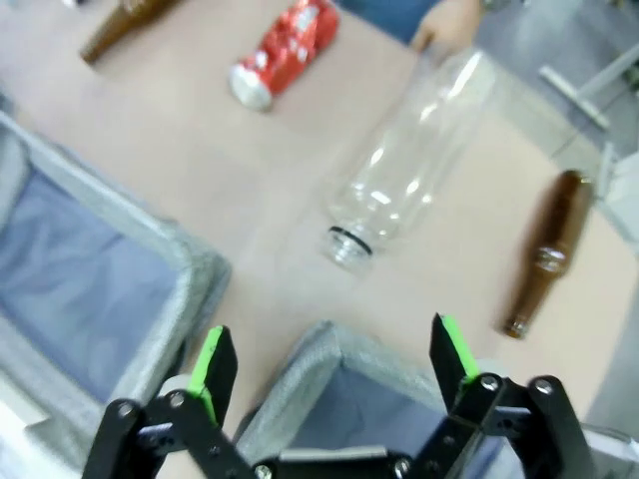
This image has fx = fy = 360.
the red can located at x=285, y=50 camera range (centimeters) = 29.9
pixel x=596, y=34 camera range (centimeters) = 144.3
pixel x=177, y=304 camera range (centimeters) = 20.6
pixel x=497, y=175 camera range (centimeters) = 35.5
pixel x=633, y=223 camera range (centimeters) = 114.0
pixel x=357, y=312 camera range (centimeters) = 32.4
